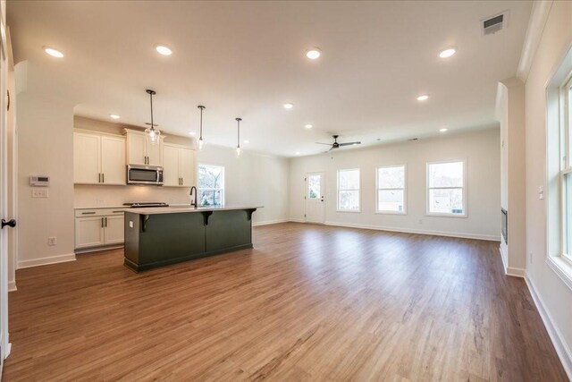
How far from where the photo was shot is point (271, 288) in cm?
304

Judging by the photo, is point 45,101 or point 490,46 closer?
point 490,46

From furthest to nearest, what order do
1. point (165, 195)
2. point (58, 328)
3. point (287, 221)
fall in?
point (287, 221) → point (165, 195) → point (58, 328)

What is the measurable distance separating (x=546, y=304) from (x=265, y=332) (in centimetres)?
259

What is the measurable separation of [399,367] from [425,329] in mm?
635

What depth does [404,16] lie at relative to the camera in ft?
7.18

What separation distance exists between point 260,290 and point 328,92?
9.91 feet

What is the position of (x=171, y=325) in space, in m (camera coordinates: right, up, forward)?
(-1.04, -1.21, 2.21)

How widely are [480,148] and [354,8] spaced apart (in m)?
5.89

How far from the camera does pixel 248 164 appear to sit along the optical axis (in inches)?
348

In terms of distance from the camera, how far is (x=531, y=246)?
2.92 m

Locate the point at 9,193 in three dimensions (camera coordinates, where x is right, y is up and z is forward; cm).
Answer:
(-325, -3, 287)

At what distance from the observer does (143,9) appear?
2.12 m

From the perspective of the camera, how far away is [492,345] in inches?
74.7

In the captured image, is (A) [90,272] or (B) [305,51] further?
(A) [90,272]

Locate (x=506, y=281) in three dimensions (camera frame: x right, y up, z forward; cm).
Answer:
(292, -120, 324)

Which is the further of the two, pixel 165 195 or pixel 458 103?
pixel 165 195

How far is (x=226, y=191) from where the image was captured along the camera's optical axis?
808 cm

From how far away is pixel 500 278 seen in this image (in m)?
3.34

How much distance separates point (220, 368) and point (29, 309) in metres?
2.32

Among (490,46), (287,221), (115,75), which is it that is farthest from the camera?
(287,221)

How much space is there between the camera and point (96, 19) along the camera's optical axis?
224 centimetres

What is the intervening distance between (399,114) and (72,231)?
6447 mm
